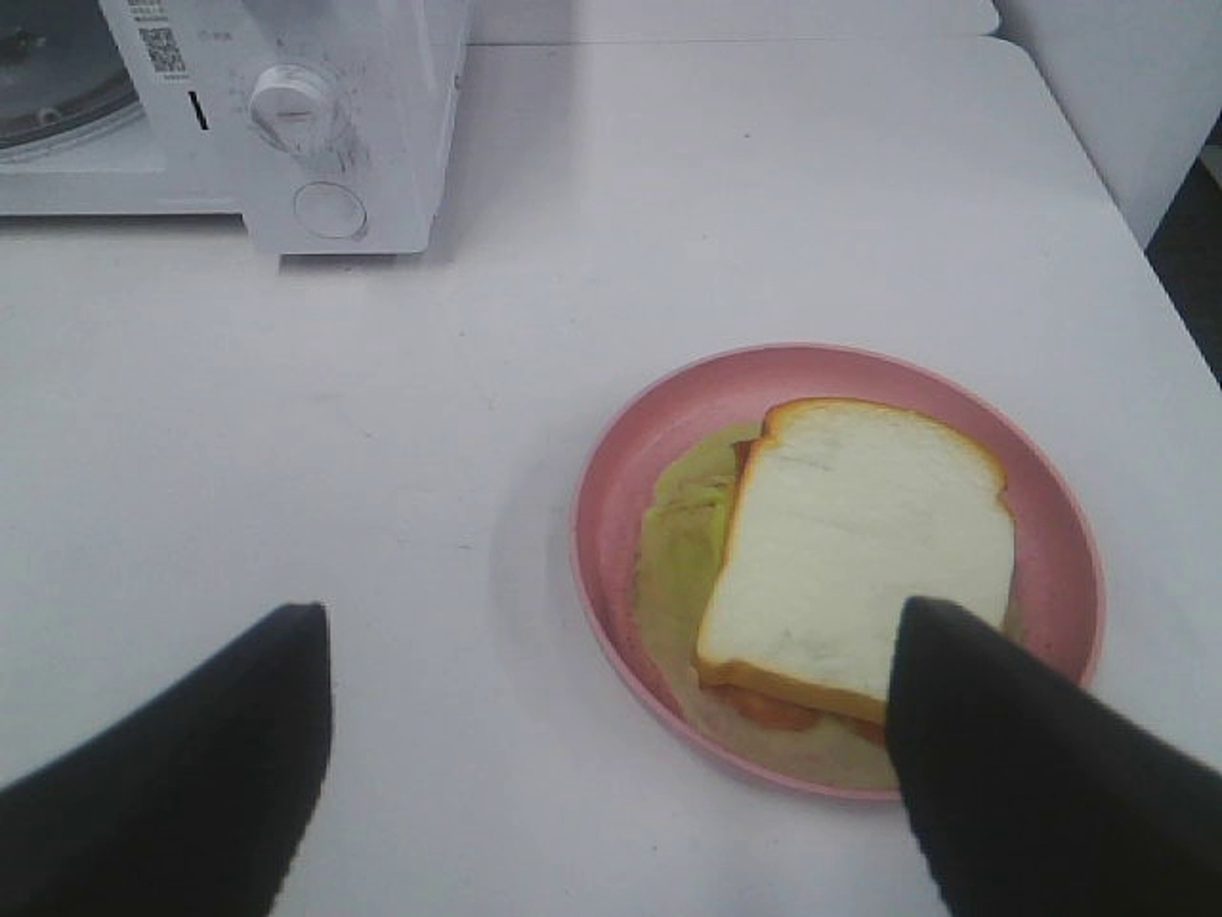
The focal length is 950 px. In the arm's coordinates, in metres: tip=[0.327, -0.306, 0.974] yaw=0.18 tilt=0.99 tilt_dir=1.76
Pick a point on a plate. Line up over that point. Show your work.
Plate: pixel (631, 459)
Where the gripper would land: below the picture
Gap right in the picture ≈ 0.015 m
Gap up in the picture ≈ 0.190 m
Picture right, in the arm's axes = (cos(yaw), sin(yaw)) = (cos(0.18), sin(0.18)) = (0.984, 0.179)
Picture up, in the arm's axes = (-sin(yaw), cos(yaw)) = (-0.179, 0.984)
Move = gap right × picture right + gap up × picture up = 0.015 × (0.984, 0.179) + 0.190 × (-0.179, 0.984) = (-0.019, 0.190) m
New position = tip + move = (0.327, -0.306) + (-0.019, 0.190) = (0.308, -0.116) m
Length of the move = √((-0.019)² + 0.190²) = 0.191 m
Lined up already (within 0.02 m)? 0.191 ≥ 0.02, so no
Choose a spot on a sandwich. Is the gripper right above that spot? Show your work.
Sandwich: pixel (860, 547)
Where the gripper would land: below the picture
Gap right in the picture ≈ 0.099 m
Gap up in the picture ≈ 0.125 m
Picture right, in the arm's axes = (cos(yaw), sin(yaw)) = (cos(0.18), sin(0.18)) = (0.984, 0.179)
Picture up, in the arm's axes = (-sin(yaw), cos(yaw)) = (-0.179, 0.984)
Move = gap right × picture right + gap up × picture up = 0.099 × (0.984, 0.179) + 0.125 × (-0.179, 0.984) = (0.075, 0.141) m
New position = tip + move = (0.327, -0.306) + (0.075, 0.141) = (0.402, -0.165) m
Length of the move = √(0.075² + 0.141²) = 0.160 m
Lined up (within 0.02 m)? 0.160 ≥ 0.02, so no
